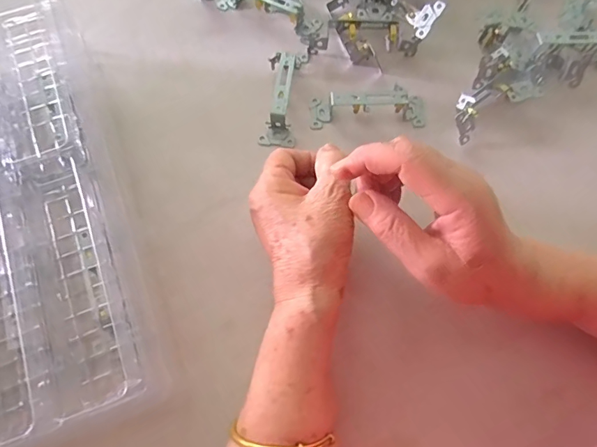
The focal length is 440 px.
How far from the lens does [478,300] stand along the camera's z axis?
10.94 inches

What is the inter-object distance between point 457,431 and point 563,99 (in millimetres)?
317

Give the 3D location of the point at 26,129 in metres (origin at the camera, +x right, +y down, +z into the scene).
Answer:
(-0.206, -0.072, 0.332)

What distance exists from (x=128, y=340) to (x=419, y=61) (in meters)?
0.355

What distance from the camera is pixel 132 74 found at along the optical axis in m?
0.406

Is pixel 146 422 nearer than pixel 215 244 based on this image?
Yes

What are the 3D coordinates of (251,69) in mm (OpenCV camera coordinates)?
(-45, -147, 417)

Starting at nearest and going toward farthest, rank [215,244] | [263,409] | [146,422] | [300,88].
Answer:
1. [263,409]
2. [146,422]
3. [215,244]
4. [300,88]

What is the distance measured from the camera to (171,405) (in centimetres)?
31.4

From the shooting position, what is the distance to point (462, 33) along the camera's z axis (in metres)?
0.439

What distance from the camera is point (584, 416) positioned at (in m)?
0.319

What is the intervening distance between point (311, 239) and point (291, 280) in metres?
0.030

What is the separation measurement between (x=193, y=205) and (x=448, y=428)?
26.3cm

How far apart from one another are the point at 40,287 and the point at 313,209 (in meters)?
0.186

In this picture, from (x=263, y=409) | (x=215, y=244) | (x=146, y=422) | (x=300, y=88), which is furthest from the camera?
(x=300, y=88)

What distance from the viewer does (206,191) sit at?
37.9cm

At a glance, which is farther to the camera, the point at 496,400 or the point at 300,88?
the point at 300,88

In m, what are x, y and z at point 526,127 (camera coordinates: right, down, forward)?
(0.213, -0.090, 0.408)

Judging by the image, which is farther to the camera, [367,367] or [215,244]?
[215,244]

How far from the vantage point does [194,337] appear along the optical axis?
0.331m

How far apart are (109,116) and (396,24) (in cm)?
27.6

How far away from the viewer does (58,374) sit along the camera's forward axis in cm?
27.1

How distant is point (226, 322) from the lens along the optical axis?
0.339 meters
